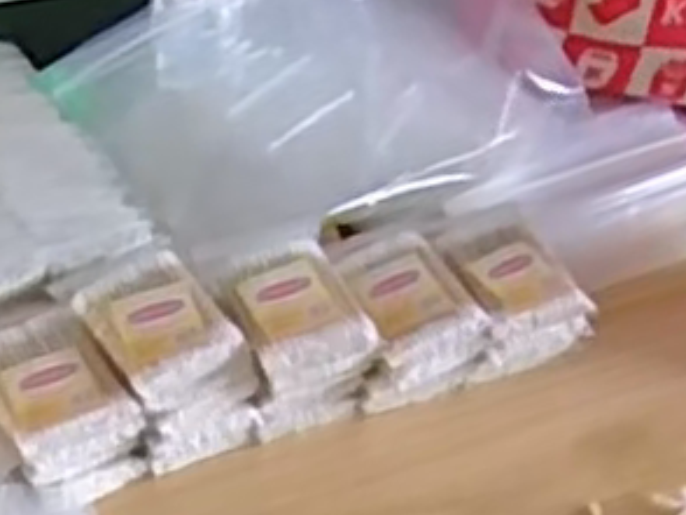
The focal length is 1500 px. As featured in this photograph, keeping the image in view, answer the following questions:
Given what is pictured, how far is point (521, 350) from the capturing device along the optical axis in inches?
30.37

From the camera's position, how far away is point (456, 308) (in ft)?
2.428

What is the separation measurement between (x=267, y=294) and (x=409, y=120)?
7.10 inches

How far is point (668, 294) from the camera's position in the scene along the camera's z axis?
0.863 meters

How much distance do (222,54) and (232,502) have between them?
0.249 meters

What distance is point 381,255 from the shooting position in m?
0.771

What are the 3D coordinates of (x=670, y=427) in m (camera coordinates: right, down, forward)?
(0.177, 0.092, 0.809)

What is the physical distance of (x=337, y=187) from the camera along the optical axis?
81.4 centimetres

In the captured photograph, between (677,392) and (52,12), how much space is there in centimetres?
43.1

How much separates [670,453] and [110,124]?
1.145 ft

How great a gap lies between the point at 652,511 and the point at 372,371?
0.504 ft

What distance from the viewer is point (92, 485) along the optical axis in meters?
0.715

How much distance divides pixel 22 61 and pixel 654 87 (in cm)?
39.9

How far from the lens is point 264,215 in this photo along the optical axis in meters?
0.808

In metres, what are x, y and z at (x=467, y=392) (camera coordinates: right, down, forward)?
(0.066, 0.072, 0.794)

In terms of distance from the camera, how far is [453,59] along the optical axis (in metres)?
0.898

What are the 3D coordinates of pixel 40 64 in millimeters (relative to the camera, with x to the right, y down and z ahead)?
(-174, -111, 859)

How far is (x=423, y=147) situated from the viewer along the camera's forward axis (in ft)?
2.771
